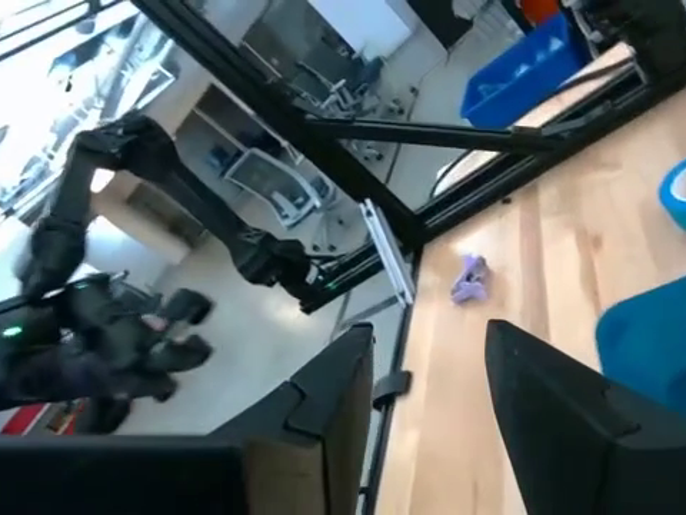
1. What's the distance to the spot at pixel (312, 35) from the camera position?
439.6 centimeters
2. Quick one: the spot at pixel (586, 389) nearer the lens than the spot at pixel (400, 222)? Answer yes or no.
yes
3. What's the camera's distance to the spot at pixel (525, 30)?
238.2 centimeters
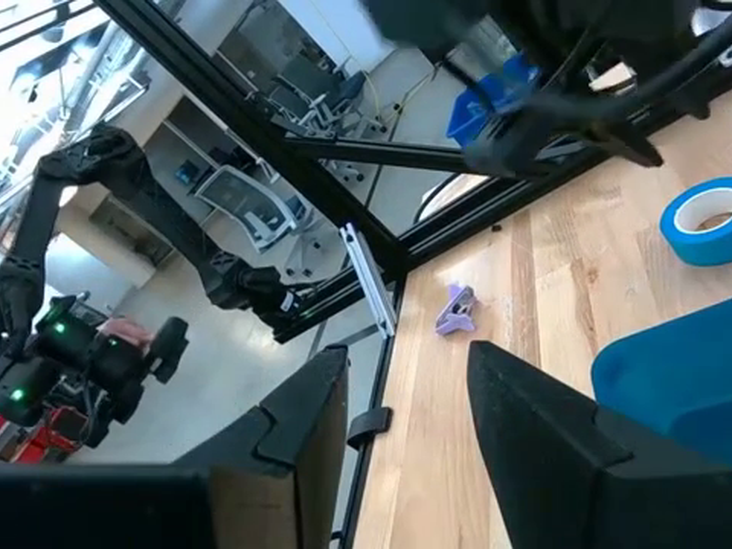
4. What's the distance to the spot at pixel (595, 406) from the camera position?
7.4 centimeters
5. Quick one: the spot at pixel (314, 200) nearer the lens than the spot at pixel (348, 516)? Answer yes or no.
no
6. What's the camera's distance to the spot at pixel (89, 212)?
430.9 centimeters
